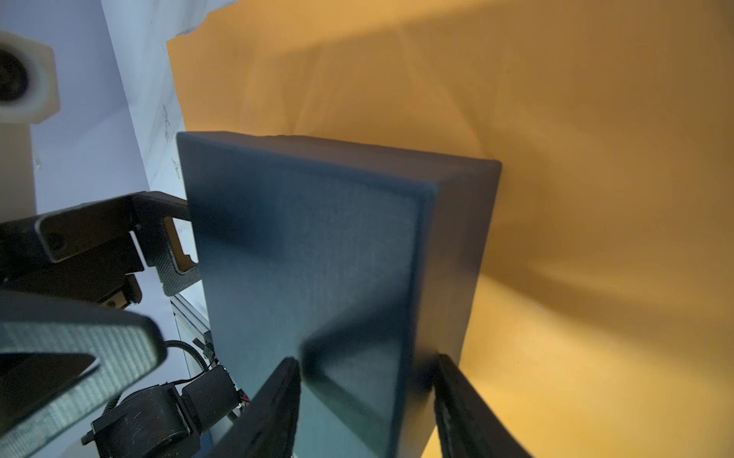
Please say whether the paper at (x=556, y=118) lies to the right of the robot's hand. Yes.
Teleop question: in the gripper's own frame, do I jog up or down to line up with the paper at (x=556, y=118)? Up.
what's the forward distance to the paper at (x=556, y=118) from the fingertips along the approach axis About 36 millimetres.
